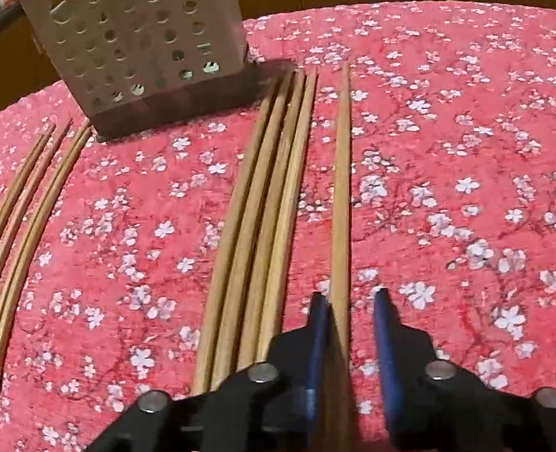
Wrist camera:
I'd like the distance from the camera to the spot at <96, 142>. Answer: Around 25.4cm
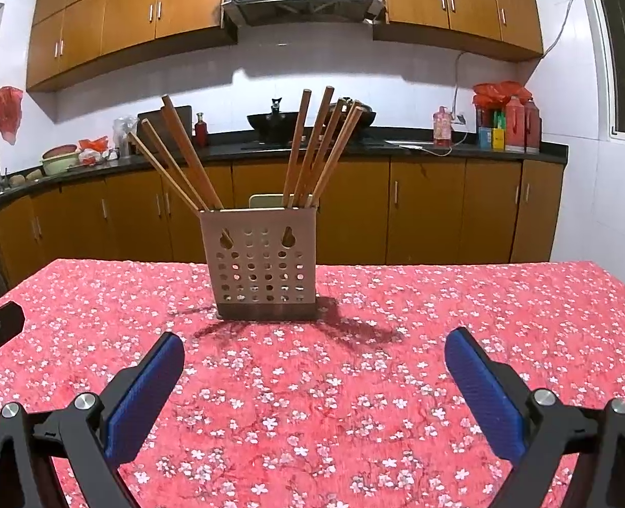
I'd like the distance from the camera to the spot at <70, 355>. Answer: Around 28.5cm
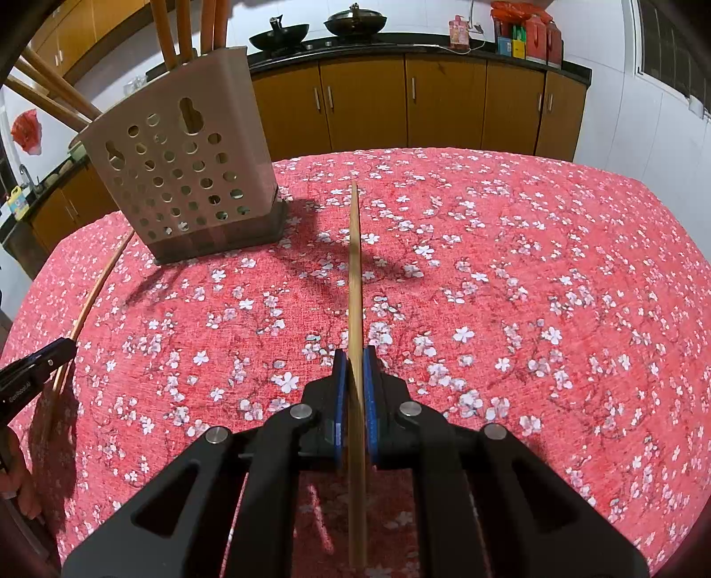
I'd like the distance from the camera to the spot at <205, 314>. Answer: Around 15.9cm
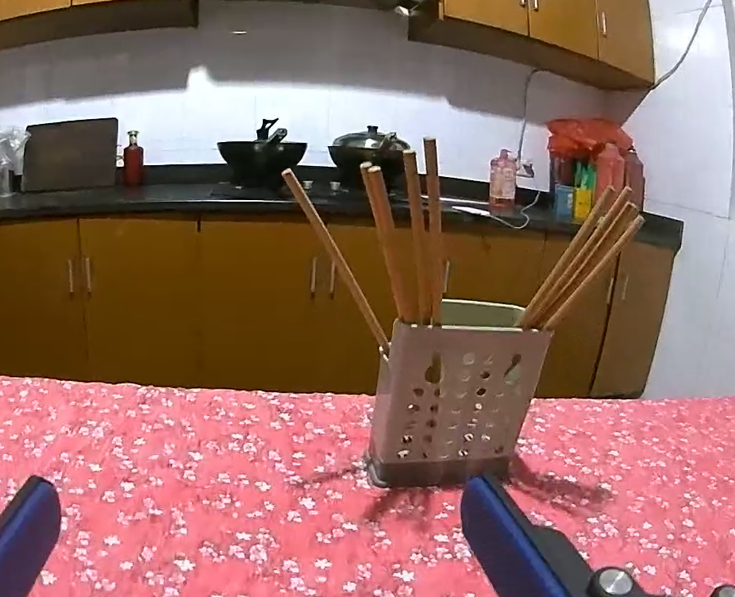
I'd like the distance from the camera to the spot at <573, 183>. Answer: Around 213.9cm
